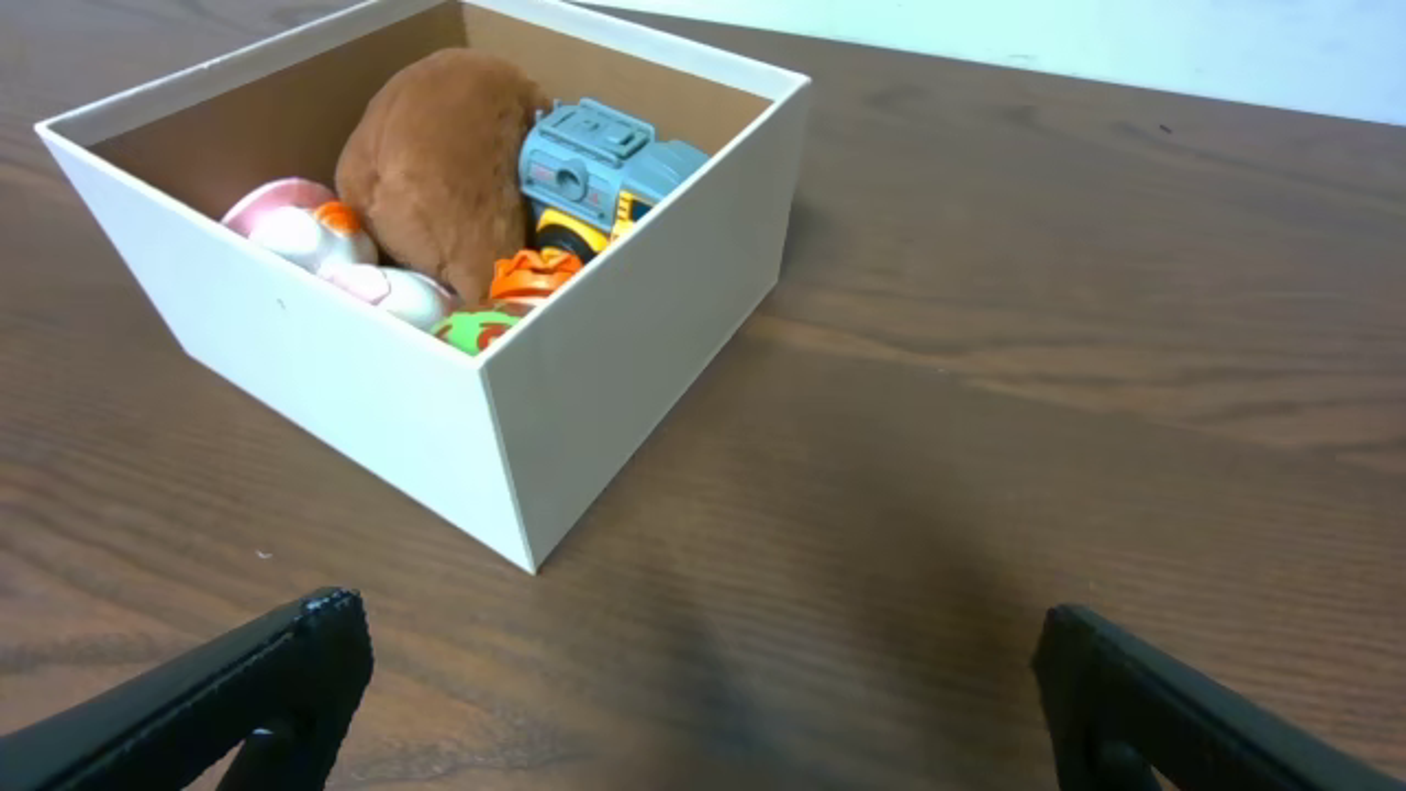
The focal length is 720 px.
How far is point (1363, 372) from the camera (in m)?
0.328
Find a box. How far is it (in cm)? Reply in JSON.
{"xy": [499, 431], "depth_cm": 18.3}
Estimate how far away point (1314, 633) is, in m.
0.240
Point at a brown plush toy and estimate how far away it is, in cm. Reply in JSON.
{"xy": [427, 165], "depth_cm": 27.3}
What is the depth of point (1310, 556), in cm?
26.0
